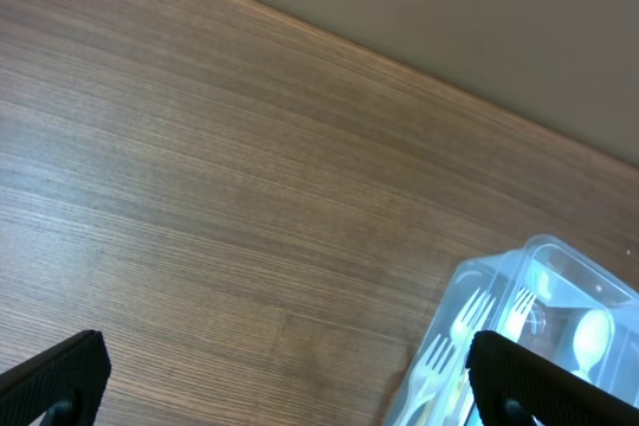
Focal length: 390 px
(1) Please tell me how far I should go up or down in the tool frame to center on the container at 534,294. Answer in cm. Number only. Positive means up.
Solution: -17.0
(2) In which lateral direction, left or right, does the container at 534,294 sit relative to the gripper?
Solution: right
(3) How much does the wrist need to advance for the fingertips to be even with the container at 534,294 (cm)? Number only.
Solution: 23.9
